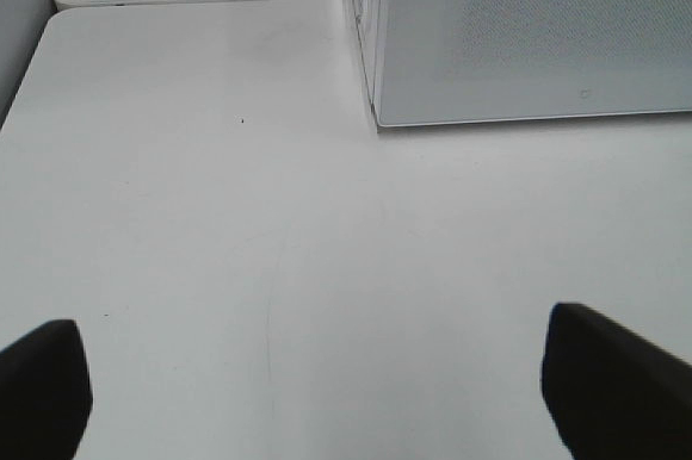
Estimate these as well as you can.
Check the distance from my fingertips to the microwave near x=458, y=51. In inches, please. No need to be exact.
16 in.
